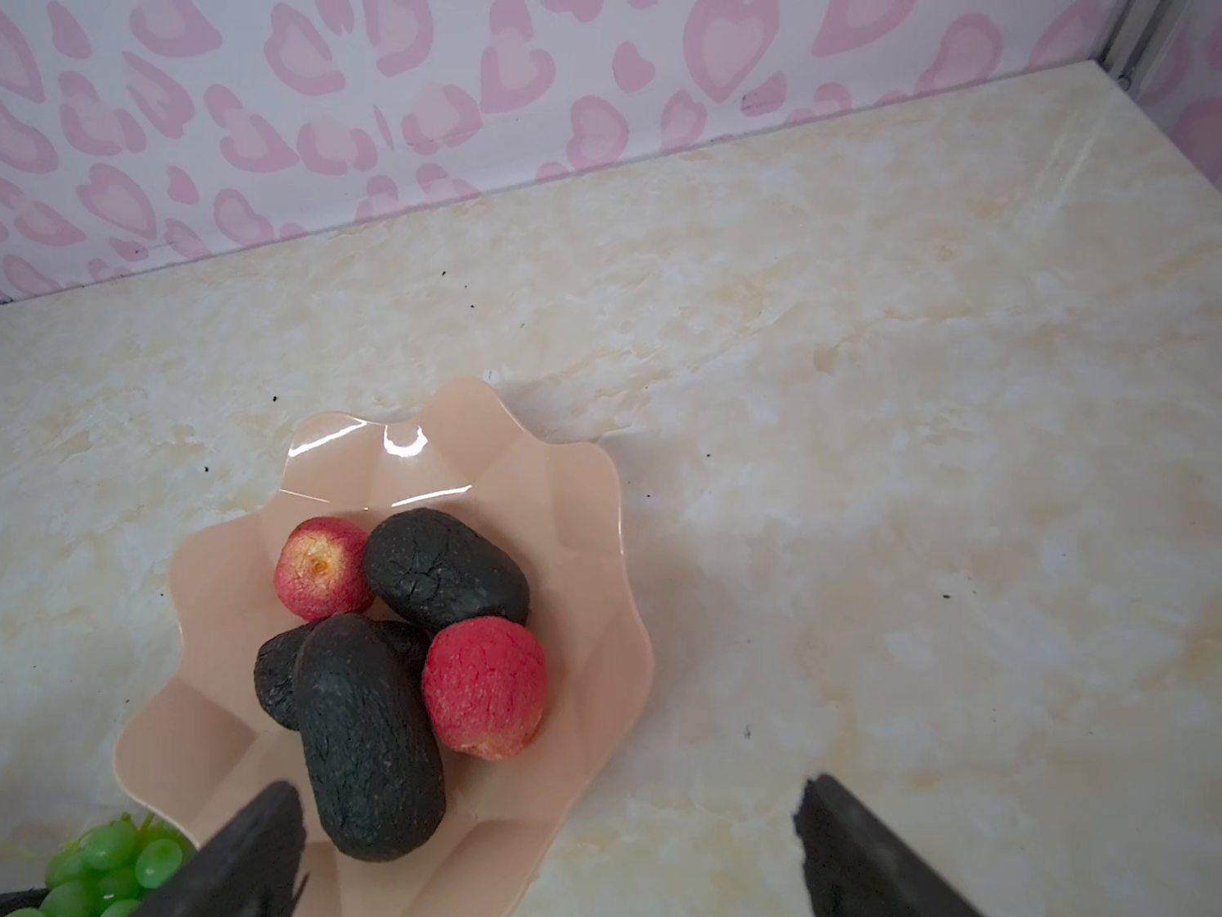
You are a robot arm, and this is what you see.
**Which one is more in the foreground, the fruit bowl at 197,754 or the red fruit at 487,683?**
The red fruit

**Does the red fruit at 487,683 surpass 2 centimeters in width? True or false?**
True

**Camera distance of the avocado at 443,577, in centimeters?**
About 26.7 centimeters

